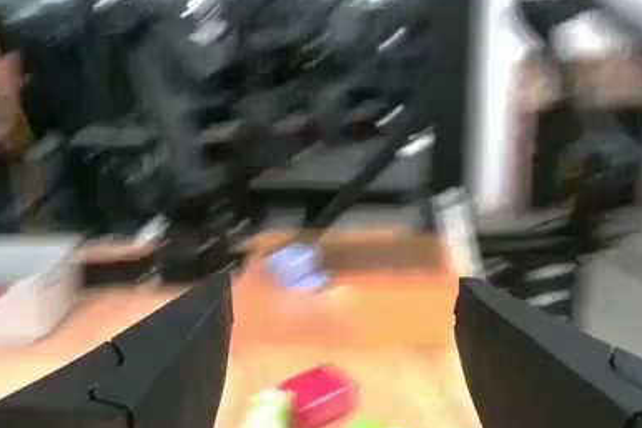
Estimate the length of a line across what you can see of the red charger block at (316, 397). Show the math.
True size ≈ 5.8 cm
Edge pixels: (295, 405), (355, 385)
Apparent size = sqrt((355 - 295)^2 + (405 - 385)^2) = 63 px
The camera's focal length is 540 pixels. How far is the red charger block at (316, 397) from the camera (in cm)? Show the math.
Distance from the camera = focal length * true size / apparent size = 540 * 5.8 / 63 = 49.7 cm
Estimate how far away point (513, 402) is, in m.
0.083
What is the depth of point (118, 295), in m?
0.740
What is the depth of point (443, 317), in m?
0.570
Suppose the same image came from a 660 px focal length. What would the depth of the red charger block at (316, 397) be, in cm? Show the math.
Distance from the camera = focal length * true size / apparent size = 660 * 5.8 / 63 = 60.8 cm
